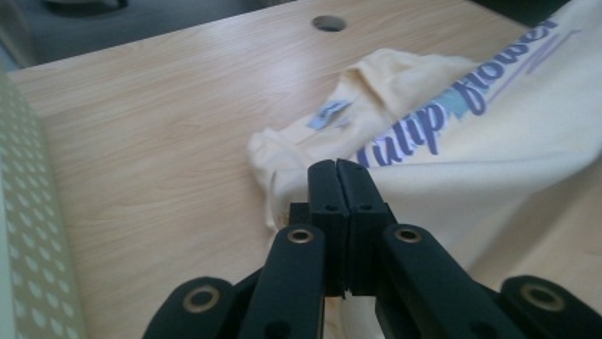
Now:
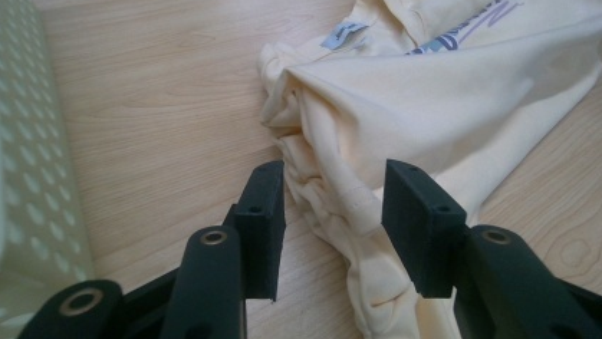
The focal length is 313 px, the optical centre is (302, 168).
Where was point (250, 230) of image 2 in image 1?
on the gripper
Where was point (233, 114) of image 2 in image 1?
[220, 202]
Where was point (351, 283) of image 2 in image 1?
out of view
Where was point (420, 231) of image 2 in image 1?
on the gripper
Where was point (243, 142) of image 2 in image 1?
[230, 230]
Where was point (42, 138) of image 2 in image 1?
[46, 261]
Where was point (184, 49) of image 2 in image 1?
[172, 141]
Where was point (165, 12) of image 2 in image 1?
[154, 105]
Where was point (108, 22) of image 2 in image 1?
[102, 121]
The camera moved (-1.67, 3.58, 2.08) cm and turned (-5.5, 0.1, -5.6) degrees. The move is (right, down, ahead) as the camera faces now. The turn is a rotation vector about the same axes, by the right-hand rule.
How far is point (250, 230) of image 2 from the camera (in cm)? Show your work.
Same point in image 1: it moves with the camera, so can't triangulate
Depth ≈ 7.5 cm
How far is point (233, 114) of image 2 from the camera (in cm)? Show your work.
Same point in image 1: (220, 202)
Lens distortion: small
Corrected for the turn = (220, 202) rotated by (5.5, -0.1, 5.6) degrees = (218, 164)
Parallax in y = 164 - 114 = 50 px
Pixels from centre = 164 - 168 = -4 px
Depth = (focal length × move down - pixels from centre × move ahead) / parallax = (313 × 3.58 - (-4) × 2.08) / 50 = (1120.54 - (-8.32)) / 50 = 1128.86 / 50 = 22.6 cm
